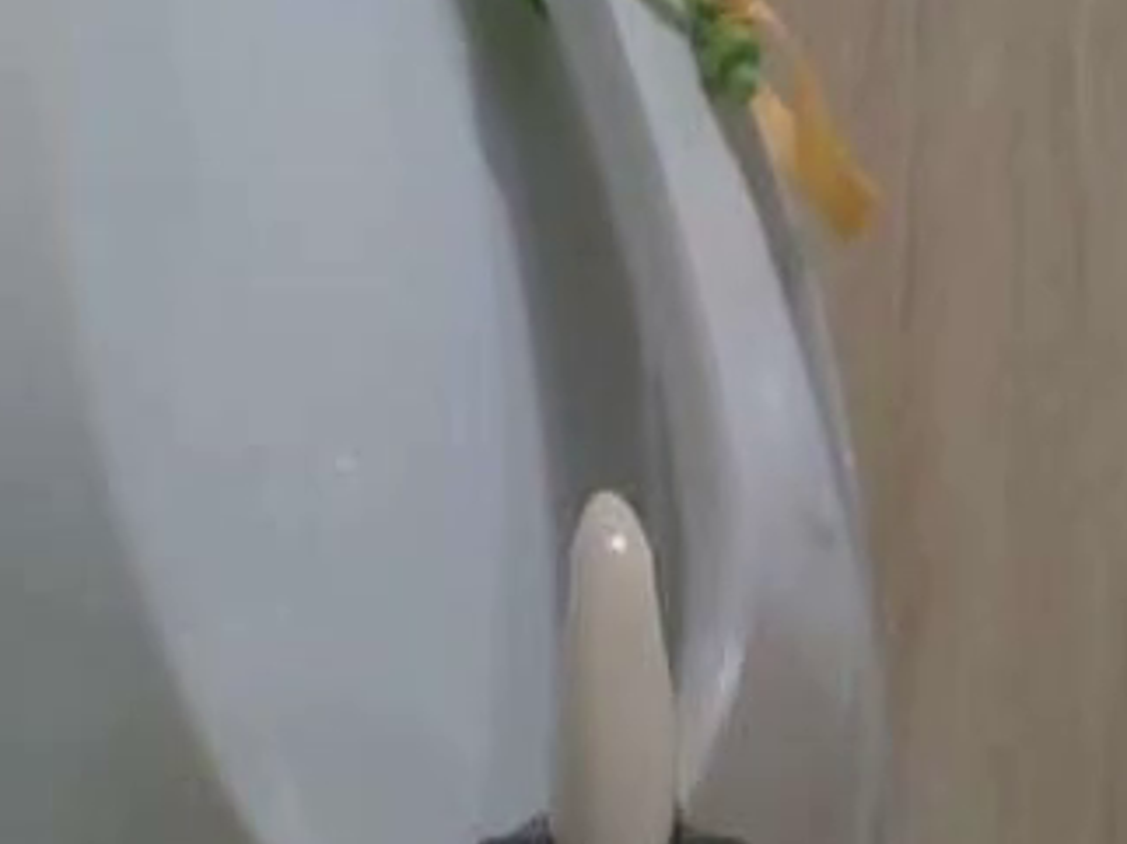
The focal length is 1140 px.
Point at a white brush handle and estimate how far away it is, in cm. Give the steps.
Position in the image: (621, 754)
Edges: (564, 746), (676, 751)
Size in pixels = √((676 − 564)² + (751 − 746)²) = 112 px
Physical size ≈ 1.8 cm
Depth = focal length × physical size / size in pixels = 1140 × 1.8 / 112 = 18.3 cm
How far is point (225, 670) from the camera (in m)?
0.27
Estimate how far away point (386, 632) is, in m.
0.31
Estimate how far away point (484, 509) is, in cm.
35.1
